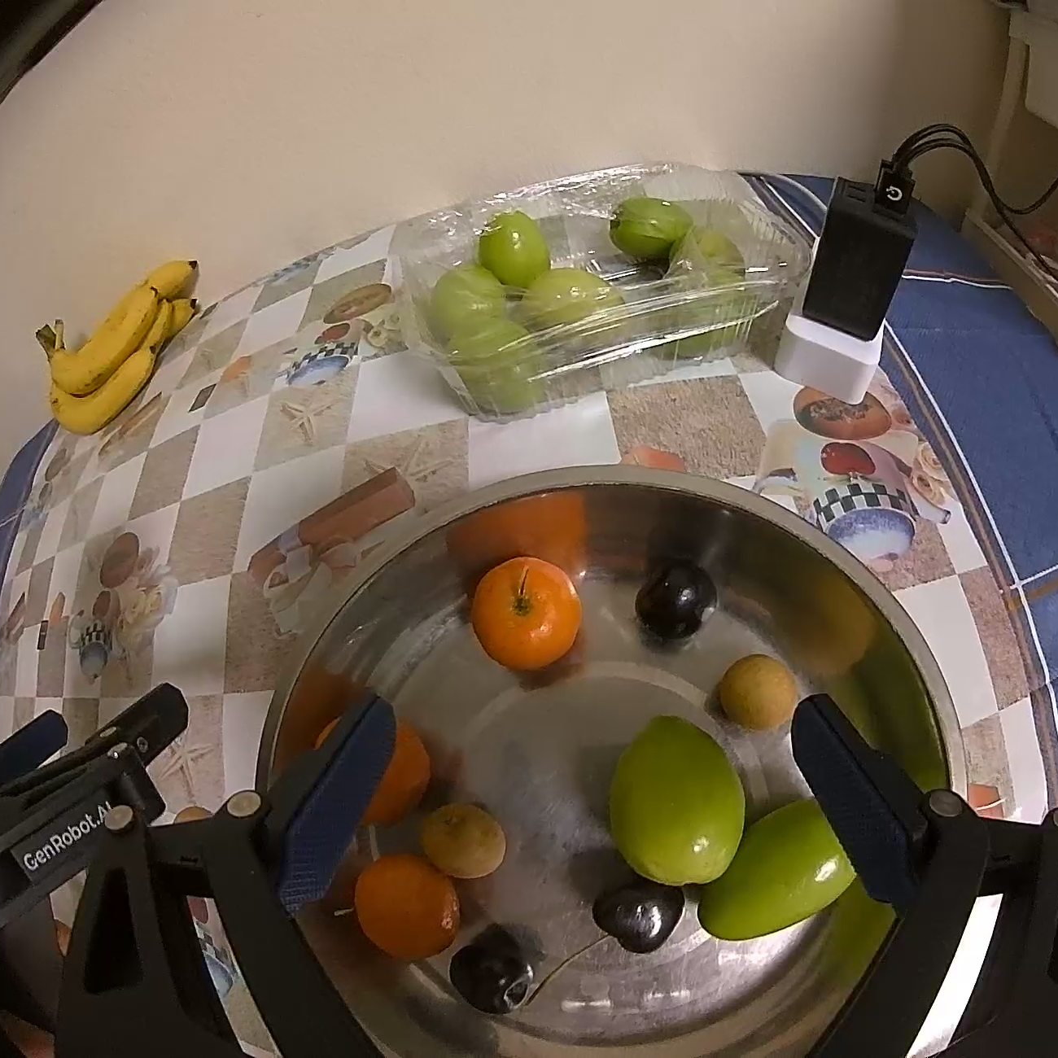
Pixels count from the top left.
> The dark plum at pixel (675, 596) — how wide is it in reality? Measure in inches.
Approximately 0.9 in
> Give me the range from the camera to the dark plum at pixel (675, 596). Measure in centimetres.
Approximately 15.7 cm
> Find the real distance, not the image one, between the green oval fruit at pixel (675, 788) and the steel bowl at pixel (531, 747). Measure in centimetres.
Approximately 5.9 cm
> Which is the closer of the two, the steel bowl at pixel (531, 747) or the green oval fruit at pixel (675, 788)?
The green oval fruit
